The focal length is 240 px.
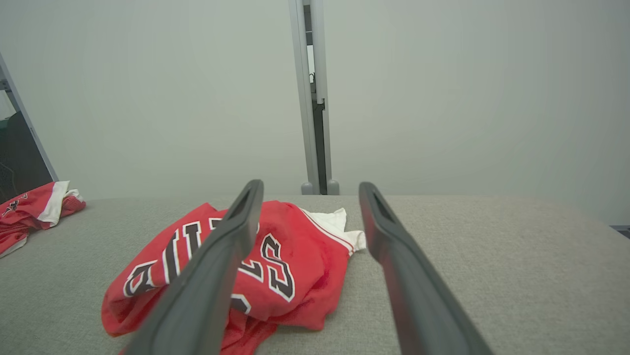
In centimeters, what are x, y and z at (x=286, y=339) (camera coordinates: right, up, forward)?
(-2.4, -14.1, 20.3)

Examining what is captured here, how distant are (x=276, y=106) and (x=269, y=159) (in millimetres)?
165

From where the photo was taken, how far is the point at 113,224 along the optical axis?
1.348 feet

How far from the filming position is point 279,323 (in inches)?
7.74

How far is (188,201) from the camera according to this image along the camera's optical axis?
0.48 metres

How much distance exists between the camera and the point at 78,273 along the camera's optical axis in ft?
0.96

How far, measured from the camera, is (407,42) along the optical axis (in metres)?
0.60

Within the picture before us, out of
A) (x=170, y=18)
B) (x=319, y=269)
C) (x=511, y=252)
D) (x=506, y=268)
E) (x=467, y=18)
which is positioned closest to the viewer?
(x=319, y=269)

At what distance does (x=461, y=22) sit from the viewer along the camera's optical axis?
0.57 meters

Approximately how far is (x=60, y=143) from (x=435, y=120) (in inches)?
49.91

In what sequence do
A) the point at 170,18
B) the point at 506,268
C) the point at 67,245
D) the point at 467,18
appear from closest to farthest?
the point at 506,268, the point at 67,245, the point at 467,18, the point at 170,18

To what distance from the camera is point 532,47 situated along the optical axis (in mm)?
564

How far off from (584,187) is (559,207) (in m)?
0.53

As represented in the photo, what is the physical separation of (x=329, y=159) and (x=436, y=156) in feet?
1.04

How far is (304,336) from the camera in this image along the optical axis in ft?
0.67

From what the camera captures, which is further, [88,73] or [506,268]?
[88,73]

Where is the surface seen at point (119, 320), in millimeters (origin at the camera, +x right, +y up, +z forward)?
(-142, -107, 169)

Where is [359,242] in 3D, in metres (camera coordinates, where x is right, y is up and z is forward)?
(0.054, -0.081, 0.288)

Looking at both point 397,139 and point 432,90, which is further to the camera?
point 397,139

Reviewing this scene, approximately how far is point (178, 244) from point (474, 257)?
0.973 ft

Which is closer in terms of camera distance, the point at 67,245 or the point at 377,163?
the point at 67,245

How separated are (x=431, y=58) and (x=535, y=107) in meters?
0.31

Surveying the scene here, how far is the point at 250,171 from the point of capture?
0.79 meters
